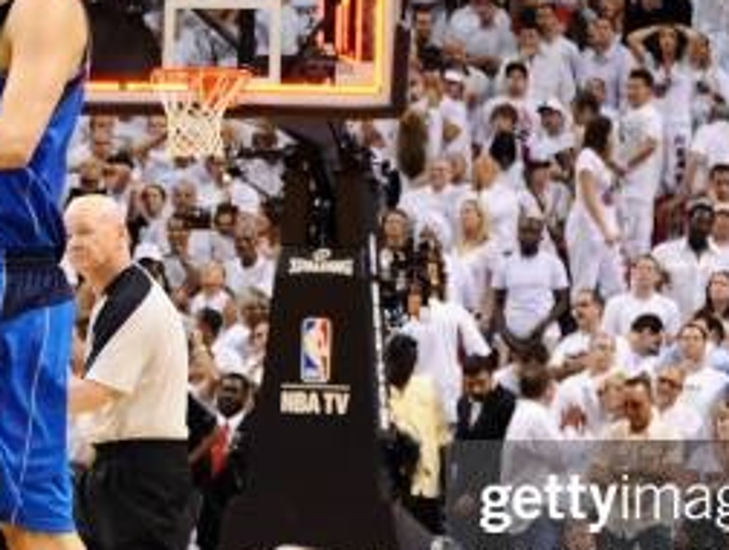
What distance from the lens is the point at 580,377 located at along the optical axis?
14.9 metres

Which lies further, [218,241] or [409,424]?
[218,241]

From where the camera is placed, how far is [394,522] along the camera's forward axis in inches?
521

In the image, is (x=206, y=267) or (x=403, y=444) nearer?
(x=403, y=444)

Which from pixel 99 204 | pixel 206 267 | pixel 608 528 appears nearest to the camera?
pixel 99 204

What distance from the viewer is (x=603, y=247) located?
17.0m

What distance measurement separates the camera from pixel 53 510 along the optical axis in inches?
289

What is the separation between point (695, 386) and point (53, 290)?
23.5 feet

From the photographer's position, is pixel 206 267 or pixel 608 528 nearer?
pixel 608 528

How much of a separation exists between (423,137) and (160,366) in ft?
29.3

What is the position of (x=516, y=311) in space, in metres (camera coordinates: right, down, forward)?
(0.87, 0.21, 16.73)

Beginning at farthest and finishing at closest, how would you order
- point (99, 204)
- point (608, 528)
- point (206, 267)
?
point (206, 267) → point (608, 528) → point (99, 204)

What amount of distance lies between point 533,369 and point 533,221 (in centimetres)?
245

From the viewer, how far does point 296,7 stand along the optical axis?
13.8 m

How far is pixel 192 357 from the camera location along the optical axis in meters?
15.1

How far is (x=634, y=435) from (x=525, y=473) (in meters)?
0.82

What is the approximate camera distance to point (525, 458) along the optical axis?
562 inches

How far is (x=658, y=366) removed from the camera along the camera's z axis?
14893mm

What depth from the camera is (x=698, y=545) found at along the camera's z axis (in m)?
13.0

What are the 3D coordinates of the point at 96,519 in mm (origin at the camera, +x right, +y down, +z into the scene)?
(-840, 768, 9114)

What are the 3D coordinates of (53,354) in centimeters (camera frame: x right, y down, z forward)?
(-79, 20, 734)

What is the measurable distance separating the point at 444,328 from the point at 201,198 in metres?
3.16

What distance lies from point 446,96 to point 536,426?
4.37 meters
